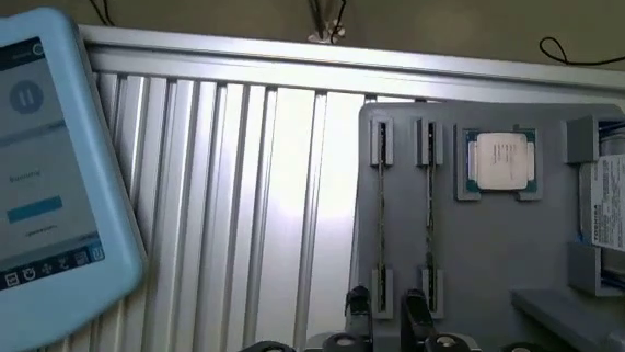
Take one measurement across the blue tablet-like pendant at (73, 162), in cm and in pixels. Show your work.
Real span ~ 21.5 cm
Endpoints: (73, 23), (73, 331)
Span in pixels = 331 - 23 = 308 px
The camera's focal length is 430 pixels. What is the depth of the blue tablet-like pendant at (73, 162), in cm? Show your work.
Depth = focal length * real span / span in pixels = 430 * 21.5 / 308 = 30.0 cm
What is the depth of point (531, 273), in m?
0.324
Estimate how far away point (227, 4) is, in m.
1.161
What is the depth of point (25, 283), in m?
0.295
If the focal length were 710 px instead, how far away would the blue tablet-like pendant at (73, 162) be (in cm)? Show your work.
Depth = focal length * real span / span in pixels = 710 * 21.5 / 308 = 49.6 cm
